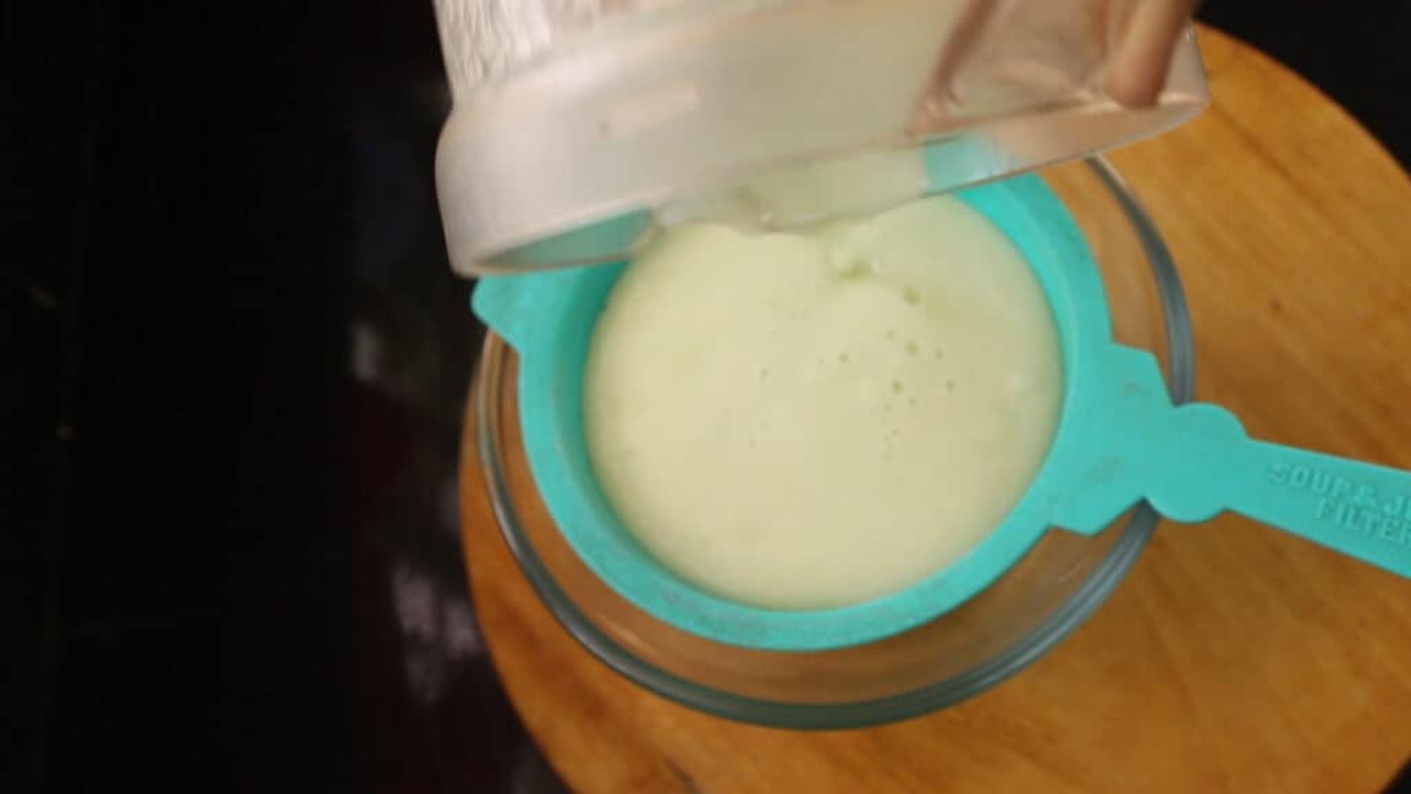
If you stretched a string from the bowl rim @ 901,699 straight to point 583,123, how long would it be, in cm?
16.8 cm
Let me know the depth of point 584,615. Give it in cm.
44.4 cm
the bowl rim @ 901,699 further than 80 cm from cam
no
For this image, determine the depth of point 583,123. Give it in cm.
32.9 cm
